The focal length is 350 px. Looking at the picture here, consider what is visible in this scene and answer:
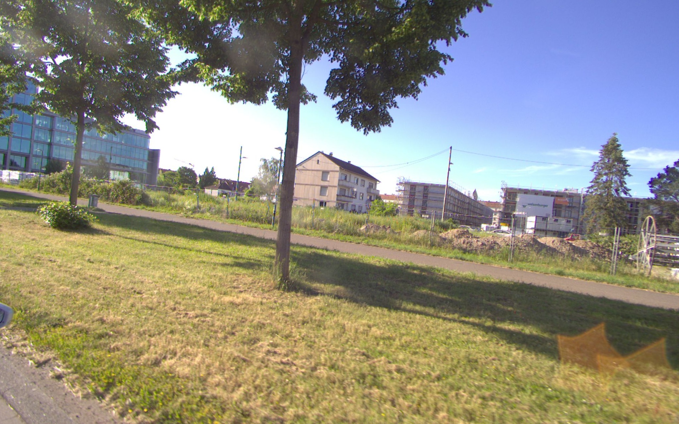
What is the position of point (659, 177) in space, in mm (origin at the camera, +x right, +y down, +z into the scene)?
(53391, -7120, 58458)

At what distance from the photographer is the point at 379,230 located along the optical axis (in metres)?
20.9

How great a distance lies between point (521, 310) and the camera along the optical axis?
272 inches

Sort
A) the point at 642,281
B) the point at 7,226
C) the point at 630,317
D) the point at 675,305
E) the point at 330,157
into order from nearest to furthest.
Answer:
the point at 630,317 → the point at 675,305 → the point at 7,226 → the point at 642,281 → the point at 330,157

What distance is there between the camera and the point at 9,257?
21.6 ft

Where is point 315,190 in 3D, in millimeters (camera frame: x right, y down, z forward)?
(-4913, -5802, 67971)

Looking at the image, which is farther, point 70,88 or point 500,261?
point 500,261

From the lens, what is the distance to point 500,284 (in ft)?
30.3

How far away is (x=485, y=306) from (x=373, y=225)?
18752 mm

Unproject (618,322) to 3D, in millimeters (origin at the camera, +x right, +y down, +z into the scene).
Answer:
(5156, 1816, 6490)

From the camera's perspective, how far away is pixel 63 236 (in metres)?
10.7

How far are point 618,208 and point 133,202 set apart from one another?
69.0m

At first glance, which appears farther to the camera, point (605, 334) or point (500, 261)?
point (500, 261)

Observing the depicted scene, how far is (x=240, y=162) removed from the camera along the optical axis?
48683mm

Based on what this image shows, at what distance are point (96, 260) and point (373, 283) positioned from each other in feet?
20.1

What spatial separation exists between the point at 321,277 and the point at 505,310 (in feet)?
13.0

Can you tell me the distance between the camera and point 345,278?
8.40 meters

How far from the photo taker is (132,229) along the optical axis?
1444 centimetres

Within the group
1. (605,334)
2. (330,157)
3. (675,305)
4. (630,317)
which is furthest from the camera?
(330,157)

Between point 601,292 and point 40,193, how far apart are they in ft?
162

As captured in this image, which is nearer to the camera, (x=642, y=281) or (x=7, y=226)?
(x=7, y=226)

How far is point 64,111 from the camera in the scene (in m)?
11.8

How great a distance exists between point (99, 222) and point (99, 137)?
3.57m
